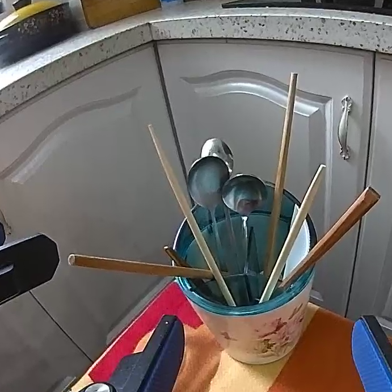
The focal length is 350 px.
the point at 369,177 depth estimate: 52.0 centimeters
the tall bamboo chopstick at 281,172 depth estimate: 29.4 centimeters
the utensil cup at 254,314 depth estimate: 24.0 centimeters
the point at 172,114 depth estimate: 79.2 centimeters
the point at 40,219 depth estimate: 62.2 centimeters
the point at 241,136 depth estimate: 67.6 centimeters
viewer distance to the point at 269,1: 53.8 centimeters
